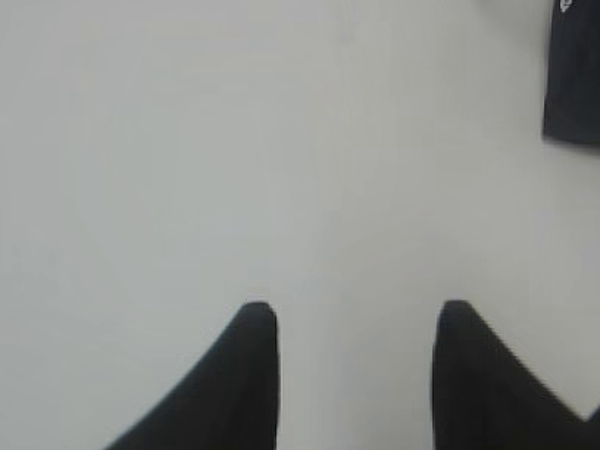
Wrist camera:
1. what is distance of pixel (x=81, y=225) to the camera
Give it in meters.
That's 0.406 meters.
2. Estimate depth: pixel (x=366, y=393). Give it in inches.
That's 13.6 inches.
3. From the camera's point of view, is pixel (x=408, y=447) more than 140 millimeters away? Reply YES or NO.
YES
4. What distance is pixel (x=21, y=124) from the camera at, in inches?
I'd estimate 17.6 inches.
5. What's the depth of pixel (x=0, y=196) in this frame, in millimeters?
That's 420 millimeters.
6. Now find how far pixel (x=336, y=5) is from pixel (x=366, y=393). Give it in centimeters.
Best guess: 26.2 centimeters.
